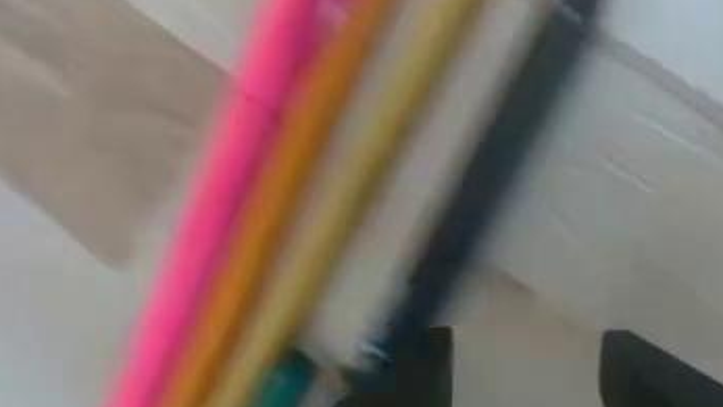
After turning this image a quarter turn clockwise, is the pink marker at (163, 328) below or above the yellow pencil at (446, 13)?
above
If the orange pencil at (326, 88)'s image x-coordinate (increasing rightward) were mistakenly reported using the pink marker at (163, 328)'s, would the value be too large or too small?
too small
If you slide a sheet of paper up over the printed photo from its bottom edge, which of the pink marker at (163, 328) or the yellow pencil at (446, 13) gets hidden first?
the pink marker
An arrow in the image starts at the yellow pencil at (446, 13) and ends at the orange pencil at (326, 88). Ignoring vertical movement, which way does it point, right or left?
left
